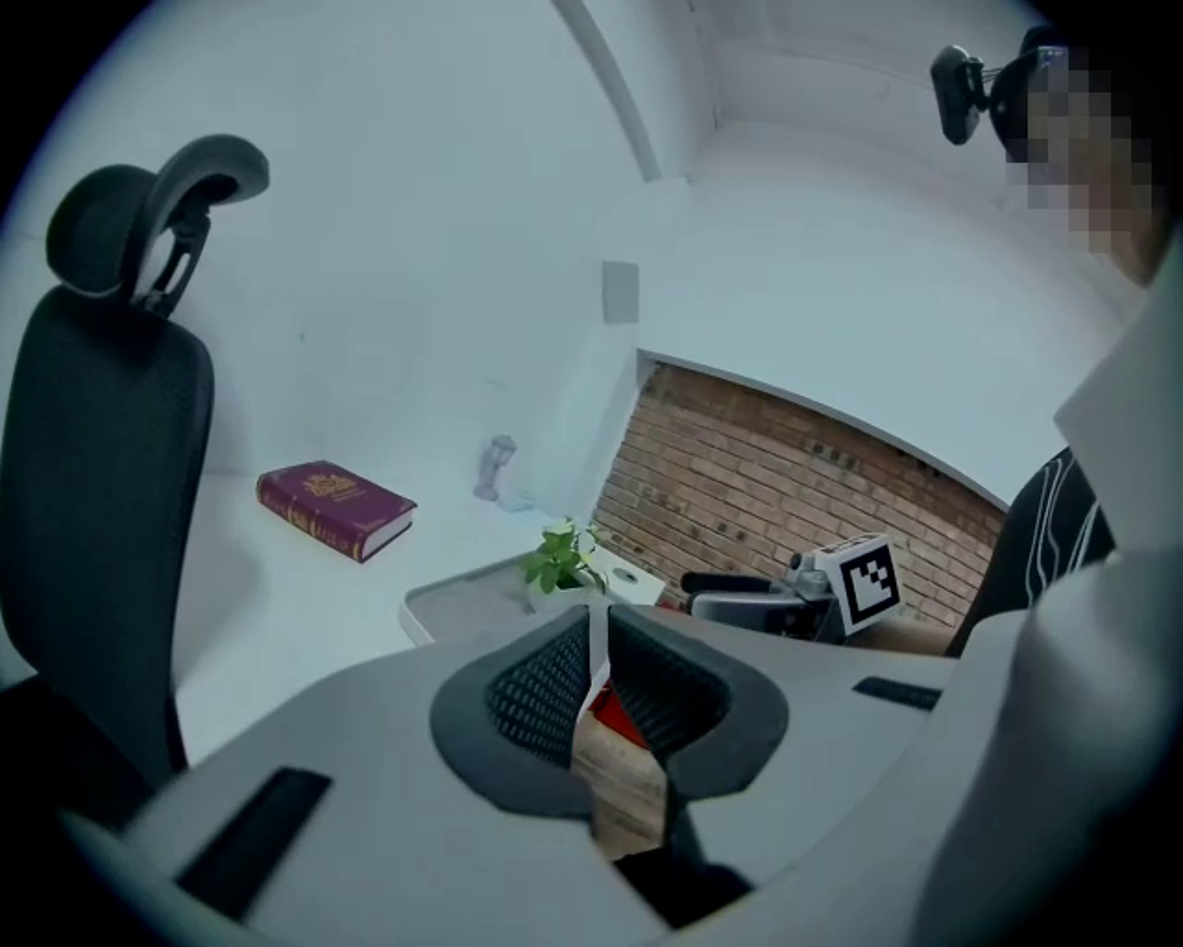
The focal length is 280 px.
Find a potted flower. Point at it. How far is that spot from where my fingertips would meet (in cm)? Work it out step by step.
Where the fingertips would meet: pixel (612, 600), depth ≈ 11.0 cm
Potted flower: pixel (561, 574), depth ≈ 33.5 cm
Ahead = object depth - fingertip depth = 33.5 - 11.0 = 22.5 cm
Right of the fingertips ≈ -4.8 cm
Down from the fingertips ≈ 7.5 cm
Distance = √(ahead² + right² + down²) = √(22.5² + (-4.8)² + 7.5²) = 24.2 cm
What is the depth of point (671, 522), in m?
1.042
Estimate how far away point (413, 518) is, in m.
0.475
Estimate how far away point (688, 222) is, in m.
0.905
